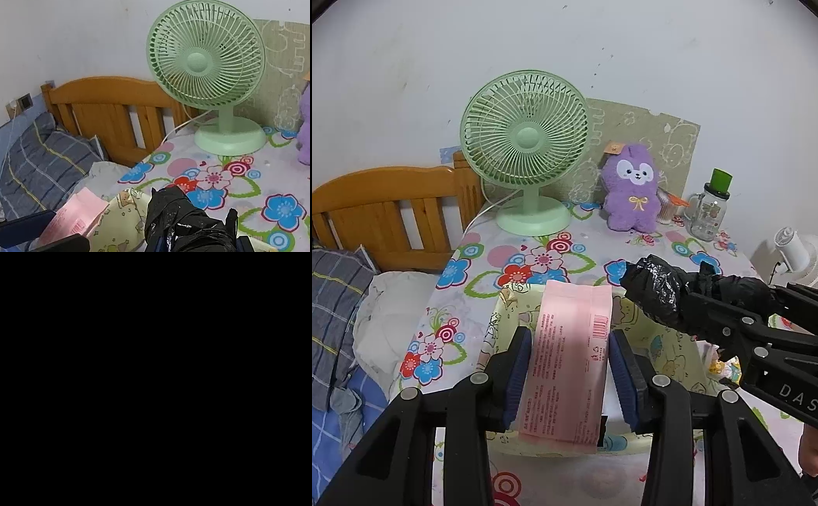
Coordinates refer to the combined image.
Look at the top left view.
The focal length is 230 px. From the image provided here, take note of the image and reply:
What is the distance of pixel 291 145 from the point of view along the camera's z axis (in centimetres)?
46.4

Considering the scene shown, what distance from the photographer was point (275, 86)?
515 millimetres

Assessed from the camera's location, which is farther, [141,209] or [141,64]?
[141,64]

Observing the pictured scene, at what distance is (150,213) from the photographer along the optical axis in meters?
0.135

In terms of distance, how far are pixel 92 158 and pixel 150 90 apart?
1.336 ft

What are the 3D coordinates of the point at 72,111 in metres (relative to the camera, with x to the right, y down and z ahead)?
(-0.437, -0.091, 1.164)

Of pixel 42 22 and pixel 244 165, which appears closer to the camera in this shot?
pixel 244 165

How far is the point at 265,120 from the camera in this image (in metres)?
0.569

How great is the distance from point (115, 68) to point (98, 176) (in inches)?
15.90

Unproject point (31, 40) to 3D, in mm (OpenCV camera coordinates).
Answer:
(-748, -555, 1174)

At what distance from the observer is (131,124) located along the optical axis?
3.029 ft

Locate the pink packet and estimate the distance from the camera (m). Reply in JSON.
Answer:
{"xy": [78, 215], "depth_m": 0.149}

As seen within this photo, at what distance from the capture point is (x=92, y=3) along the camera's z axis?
2.553ft

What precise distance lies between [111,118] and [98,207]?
2.680 ft

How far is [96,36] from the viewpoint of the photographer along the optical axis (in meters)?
0.835

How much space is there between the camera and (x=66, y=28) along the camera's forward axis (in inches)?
36.68

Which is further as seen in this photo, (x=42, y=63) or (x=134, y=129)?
(x=42, y=63)

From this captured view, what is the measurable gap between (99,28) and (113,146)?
0.513 m
